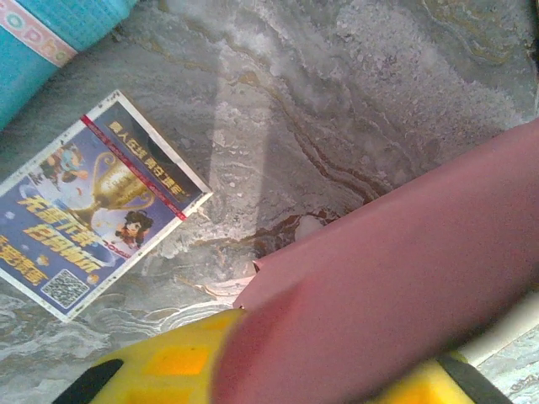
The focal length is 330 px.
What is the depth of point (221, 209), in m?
0.177
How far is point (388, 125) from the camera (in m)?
0.199
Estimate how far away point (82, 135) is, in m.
0.134
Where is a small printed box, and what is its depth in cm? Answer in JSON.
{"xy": [93, 203], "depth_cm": 14.0}
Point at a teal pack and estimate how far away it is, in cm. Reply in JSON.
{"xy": [50, 29], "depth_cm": 11.1}
